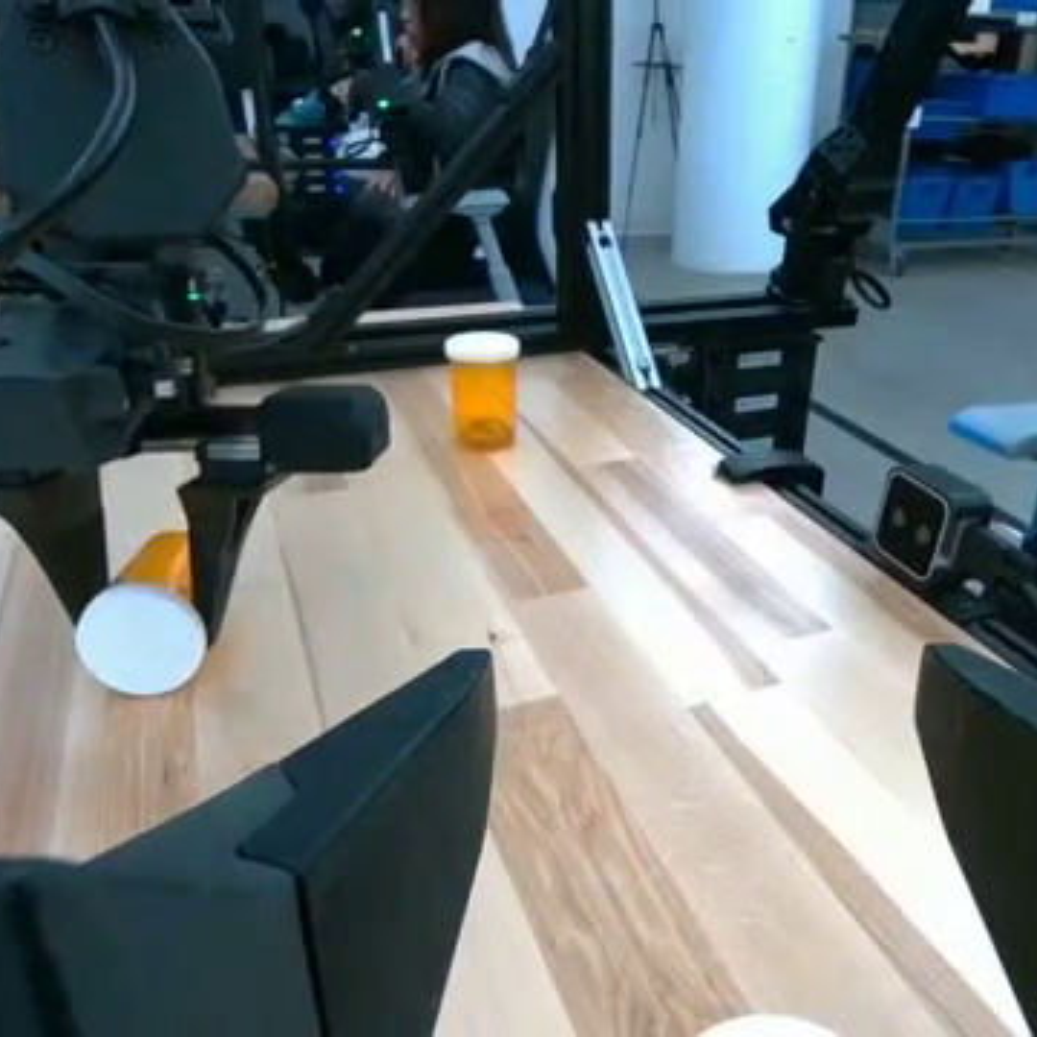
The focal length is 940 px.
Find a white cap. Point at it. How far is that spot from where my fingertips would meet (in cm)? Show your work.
Where the fingertips would meet: pixel (717, 691), depth ~ 11.0 cm
White cap: pixel (142, 638), depth ~ 35.6 cm
Ahead = object depth - fingertip depth = 35.6 - 11.0 = 24.6 cm
Right of the fingertips ~ -19.8 cm
Down from the fingertips ~ 2.3 cm
Distance = sqrt(ahead**2 + right**2 + down**2) = sqrt(24.6**2 + (-19.8)**2 + 2.3**2) = 31.7 cm
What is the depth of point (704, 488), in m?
0.561
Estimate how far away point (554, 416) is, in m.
0.668
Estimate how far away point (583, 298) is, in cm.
78.4
